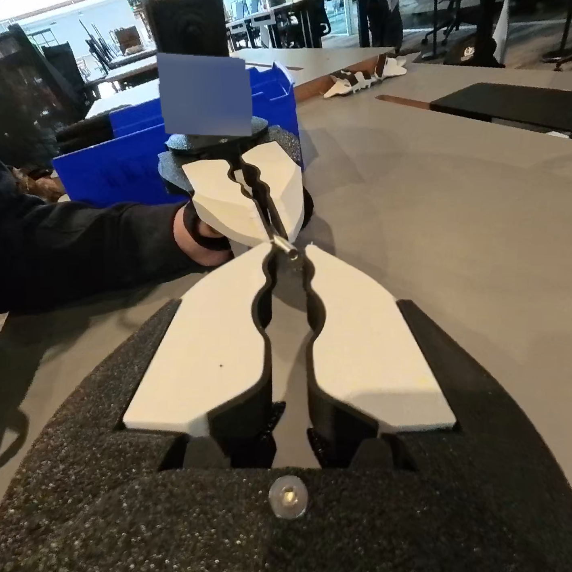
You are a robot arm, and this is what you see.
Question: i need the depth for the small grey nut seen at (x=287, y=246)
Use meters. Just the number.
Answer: 0.15

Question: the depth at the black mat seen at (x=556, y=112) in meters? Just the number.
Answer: 0.36

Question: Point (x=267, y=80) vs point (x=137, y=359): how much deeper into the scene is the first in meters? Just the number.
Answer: 0.42

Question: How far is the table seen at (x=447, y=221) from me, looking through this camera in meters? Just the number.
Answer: 0.27

